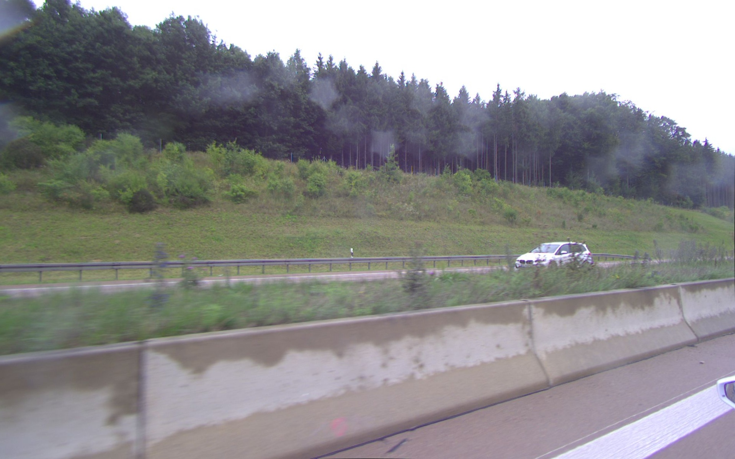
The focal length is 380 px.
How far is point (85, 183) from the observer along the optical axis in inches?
1039

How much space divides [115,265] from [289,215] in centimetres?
1622

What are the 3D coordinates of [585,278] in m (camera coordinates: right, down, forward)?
(2.90, 0.59, 5.08)

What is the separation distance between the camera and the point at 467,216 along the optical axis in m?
44.3

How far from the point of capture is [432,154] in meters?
67.2

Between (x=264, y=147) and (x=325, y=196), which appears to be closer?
(x=325, y=196)

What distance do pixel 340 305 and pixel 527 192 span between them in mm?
68794

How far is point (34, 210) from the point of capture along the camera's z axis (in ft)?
77.0

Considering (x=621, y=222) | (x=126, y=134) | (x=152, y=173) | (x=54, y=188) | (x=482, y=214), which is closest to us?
(x=54, y=188)

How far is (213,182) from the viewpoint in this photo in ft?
113

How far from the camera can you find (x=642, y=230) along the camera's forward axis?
62.3m

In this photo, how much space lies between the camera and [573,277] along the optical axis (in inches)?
217

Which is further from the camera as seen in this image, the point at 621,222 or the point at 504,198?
the point at 621,222

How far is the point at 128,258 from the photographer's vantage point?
21361mm

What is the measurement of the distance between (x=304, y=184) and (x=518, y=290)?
36.9 meters

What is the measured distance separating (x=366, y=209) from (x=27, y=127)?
2881 cm

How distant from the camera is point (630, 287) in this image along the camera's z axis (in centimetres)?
516

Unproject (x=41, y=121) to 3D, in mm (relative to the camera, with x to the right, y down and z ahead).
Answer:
(-26918, -8685, 30833)

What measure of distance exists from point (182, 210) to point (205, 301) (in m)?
28.7

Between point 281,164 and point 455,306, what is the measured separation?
39.4m

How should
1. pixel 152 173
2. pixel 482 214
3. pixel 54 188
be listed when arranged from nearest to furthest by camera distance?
pixel 54 188 → pixel 152 173 → pixel 482 214

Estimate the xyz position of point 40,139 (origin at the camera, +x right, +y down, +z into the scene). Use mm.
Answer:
(-26725, -7261, 30531)
